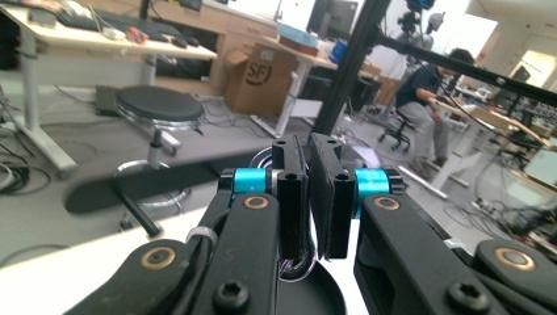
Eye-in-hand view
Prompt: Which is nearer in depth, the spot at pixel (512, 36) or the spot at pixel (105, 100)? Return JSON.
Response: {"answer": "spot at pixel (105, 100)"}

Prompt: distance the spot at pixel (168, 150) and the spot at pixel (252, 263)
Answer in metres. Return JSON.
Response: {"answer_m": 1.78}

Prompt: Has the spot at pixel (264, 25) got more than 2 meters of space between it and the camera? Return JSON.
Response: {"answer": true}

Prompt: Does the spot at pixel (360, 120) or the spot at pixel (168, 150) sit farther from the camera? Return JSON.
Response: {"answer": "spot at pixel (360, 120)"}

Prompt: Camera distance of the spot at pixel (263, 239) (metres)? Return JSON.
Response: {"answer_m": 0.06}

